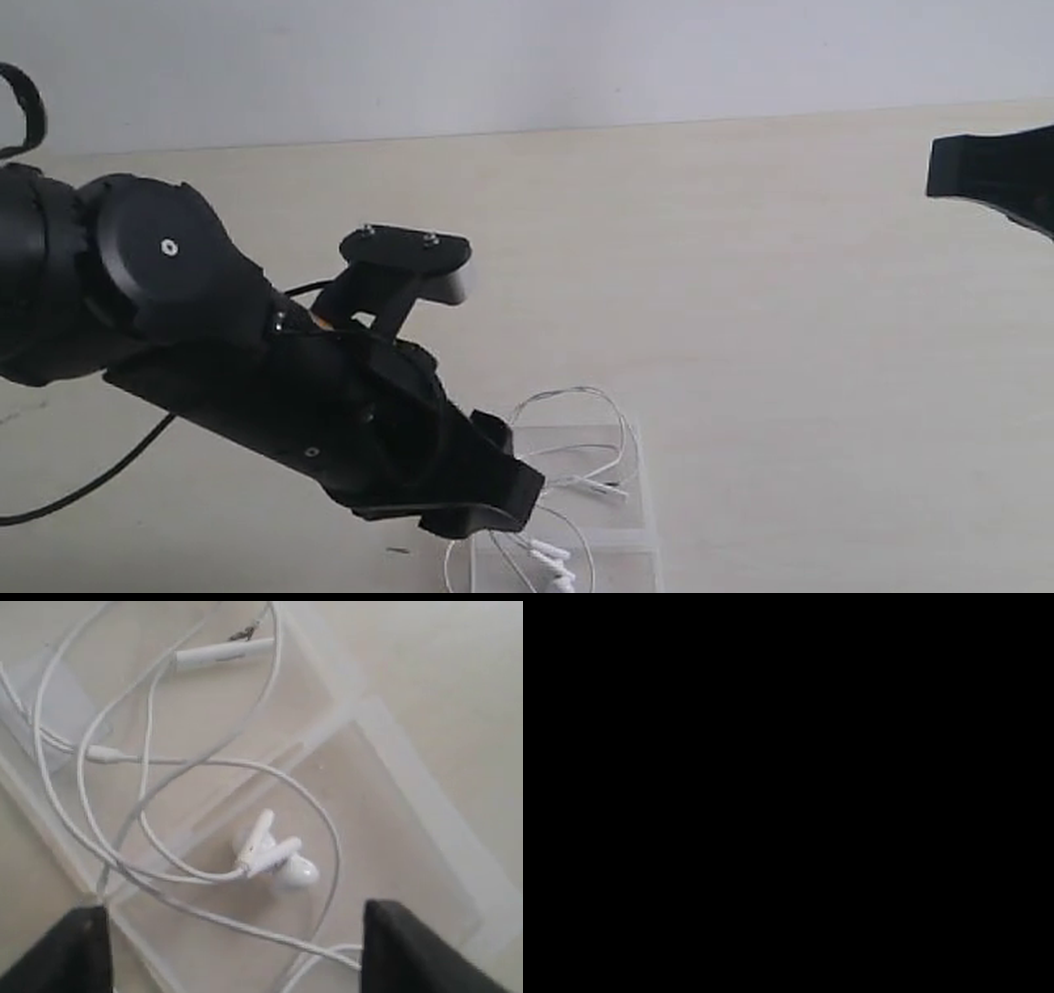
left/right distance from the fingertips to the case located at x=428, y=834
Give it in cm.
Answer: Right by 6.9 cm
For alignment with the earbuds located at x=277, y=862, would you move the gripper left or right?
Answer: Right
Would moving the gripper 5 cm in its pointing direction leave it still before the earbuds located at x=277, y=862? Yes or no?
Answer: Yes
